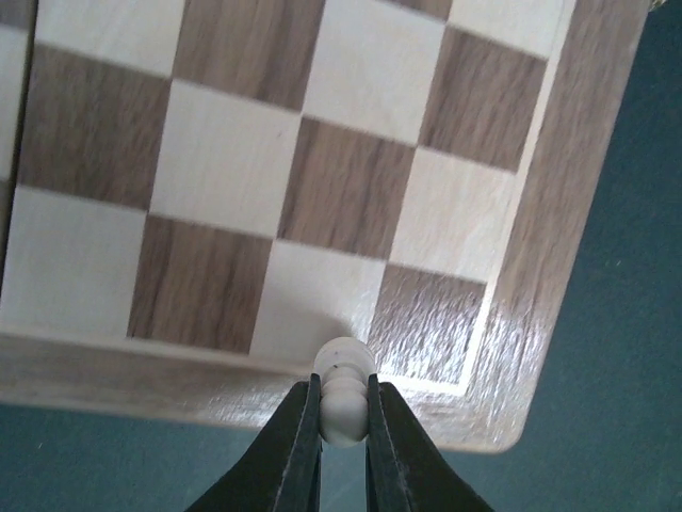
How far is point x=585, y=333 from me, looking through this camera? Reply in plain English.
=> Relative to the camera, point x=585, y=333 sits at a depth of 155 mm.
In the actual world, point x=482, y=366 is how far from point x=84, y=154? Reply in plain English.
=> The 3D distance between point x=482, y=366 and point x=84, y=154 comes to 116 mm.
what is distance of point x=645, y=444 to the camera
Reply in plain English.
=> As far as I can tell, point x=645, y=444 is 170 mm from the camera.
Looking at this photo, what's the depth of point x=19, y=365? Reply in plain English.
=> Point x=19, y=365 has a depth from the camera of 97 mm.
